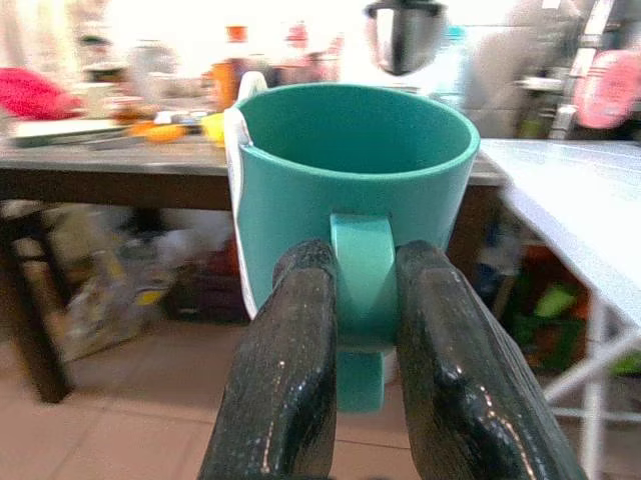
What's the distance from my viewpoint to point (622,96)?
837 mm
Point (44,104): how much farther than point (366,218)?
899 mm
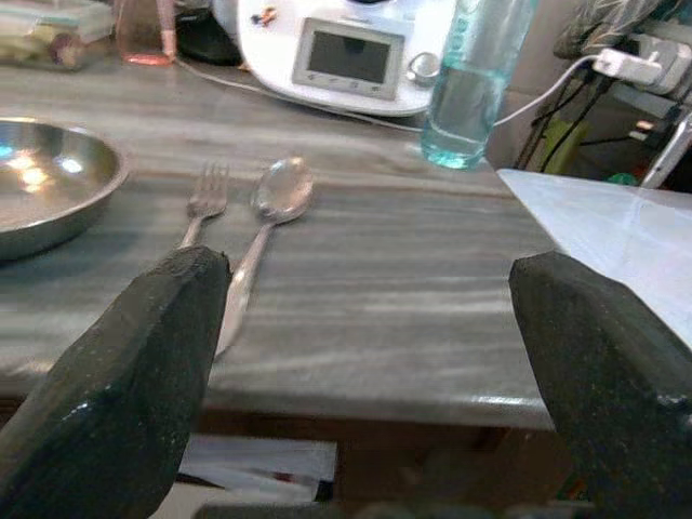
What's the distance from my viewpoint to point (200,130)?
420 mm
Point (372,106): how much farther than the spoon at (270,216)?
207 mm
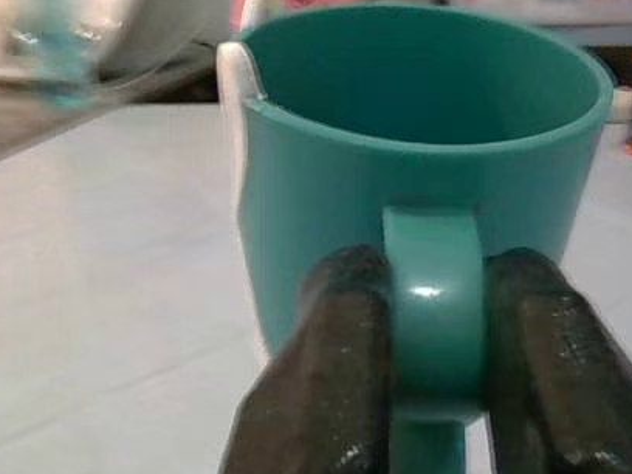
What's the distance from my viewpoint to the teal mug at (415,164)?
95 mm
